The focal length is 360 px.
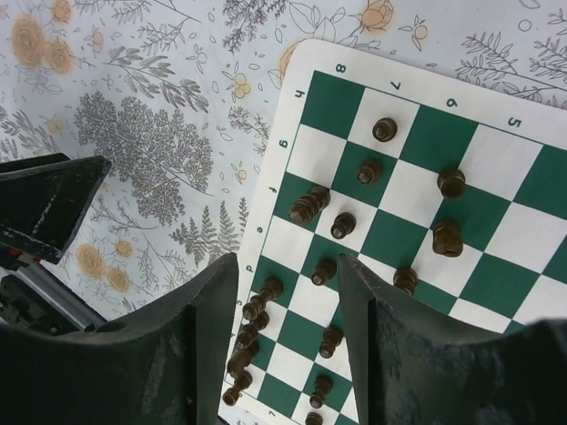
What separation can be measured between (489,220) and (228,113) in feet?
0.658

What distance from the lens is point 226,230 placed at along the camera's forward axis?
308mm

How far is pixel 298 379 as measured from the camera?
12.49 inches

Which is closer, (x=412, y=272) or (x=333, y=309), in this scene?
(x=412, y=272)

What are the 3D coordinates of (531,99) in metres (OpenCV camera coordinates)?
(0.145, -0.066, 0.204)

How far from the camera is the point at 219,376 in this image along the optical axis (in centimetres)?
11.4

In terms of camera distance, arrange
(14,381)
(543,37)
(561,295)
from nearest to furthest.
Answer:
(14,381), (543,37), (561,295)

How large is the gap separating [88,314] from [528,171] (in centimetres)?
44.9

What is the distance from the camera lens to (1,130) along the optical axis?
38.4cm

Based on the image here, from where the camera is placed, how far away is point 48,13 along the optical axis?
12.64 inches

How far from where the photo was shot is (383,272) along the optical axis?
10.33 inches

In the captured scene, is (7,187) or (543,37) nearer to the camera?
(543,37)

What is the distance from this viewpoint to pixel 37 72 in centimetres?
34.4

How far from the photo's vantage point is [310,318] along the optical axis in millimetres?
296

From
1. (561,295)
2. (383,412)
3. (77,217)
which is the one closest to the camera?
(383,412)

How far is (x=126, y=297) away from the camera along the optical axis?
377 millimetres

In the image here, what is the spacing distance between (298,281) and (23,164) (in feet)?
0.846

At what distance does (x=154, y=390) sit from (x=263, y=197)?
0.227m

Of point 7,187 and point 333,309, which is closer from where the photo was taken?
point 7,187

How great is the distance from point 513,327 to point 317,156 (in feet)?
0.589

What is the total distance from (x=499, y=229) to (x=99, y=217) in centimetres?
35.3

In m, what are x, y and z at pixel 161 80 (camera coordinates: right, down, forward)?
(-0.100, -0.108, 0.294)

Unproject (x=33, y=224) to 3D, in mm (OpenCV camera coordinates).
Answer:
(-166, 8, 237)
